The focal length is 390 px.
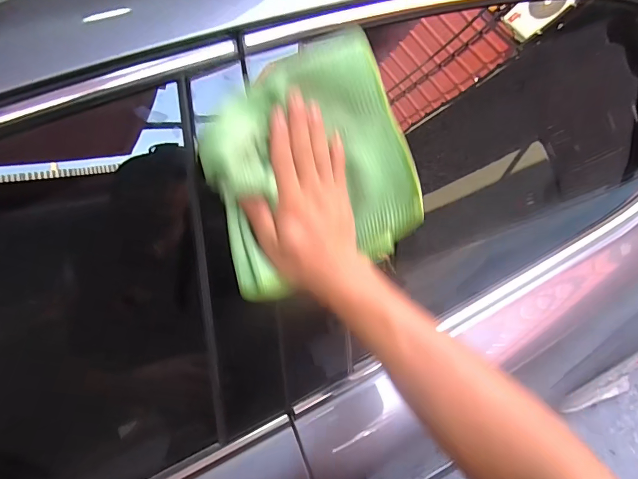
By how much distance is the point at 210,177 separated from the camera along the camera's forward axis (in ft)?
1.022

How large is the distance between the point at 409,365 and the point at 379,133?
223 millimetres

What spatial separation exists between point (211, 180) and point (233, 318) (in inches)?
20.21

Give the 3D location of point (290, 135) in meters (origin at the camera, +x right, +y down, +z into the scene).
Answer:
(-0.026, -0.096, 0.357)

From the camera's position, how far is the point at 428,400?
1.043 ft

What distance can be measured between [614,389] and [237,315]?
4.243 ft

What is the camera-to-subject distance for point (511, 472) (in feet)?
0.922

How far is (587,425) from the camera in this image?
1.284 m

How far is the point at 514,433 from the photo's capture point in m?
0.282

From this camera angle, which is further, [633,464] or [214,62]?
[633,464]

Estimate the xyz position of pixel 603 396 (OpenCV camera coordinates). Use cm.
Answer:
(93.1, 51.4, 130.4)

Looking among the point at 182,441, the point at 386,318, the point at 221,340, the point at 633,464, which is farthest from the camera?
the point at 633,464

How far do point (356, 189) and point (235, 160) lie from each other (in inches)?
5.92

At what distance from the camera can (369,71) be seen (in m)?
0.370

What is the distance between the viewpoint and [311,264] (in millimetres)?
356

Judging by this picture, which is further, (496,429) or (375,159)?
(375,159)

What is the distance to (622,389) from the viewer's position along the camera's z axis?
51.54 inches

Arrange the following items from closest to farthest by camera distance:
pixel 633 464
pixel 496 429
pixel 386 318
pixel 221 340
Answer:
pixel 496 429 → pixel 386 318 → pixel 221 340 → pixel 633 464

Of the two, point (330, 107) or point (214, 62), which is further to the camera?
point (330, 107)

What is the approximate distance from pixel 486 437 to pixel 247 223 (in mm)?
259

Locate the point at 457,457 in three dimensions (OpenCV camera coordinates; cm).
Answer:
(10.8, 17.0, 30.8)

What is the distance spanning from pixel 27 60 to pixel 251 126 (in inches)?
21.98

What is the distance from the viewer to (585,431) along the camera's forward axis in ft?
4.160
